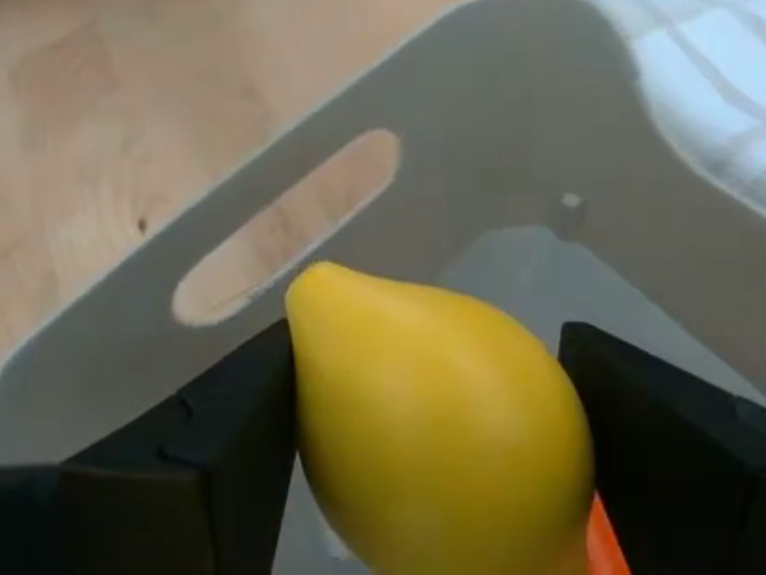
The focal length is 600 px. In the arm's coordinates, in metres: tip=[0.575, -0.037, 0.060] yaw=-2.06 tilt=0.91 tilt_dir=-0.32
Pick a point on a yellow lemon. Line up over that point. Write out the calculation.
Yellow lemon: at (428, 410)
Going straight down, the gripper lands at: (443, 354)
Error right in the picture: about 0.002 m
Error up in the picture: about -0.018 m
Picture right, in the arm's axes = (cos(yaw), sin(yaw)) = (cos(-2.06), sin(-2.06)) = (-0.470, -0.883)
Picture up, in the arm's axes = (-sin(yaw), cos(yaw)) = (0.883, -0.470)
Move = error right * picture right + error up * picture up = 0.002 * (-0.470, -0.883) + (-0.018) * (0.883, -0.470) = (-0.017, 0.007) m
New position = tip + move = (0.575, -0.037) + (-0.017, 0.007) = (0.558, -0.030) m
Length of the move = sqrt((-0.017)^2 + 0.007^2) = 0.018 m
Already lined up (within 0.02 m)? 0.018 < 0.02, so yes
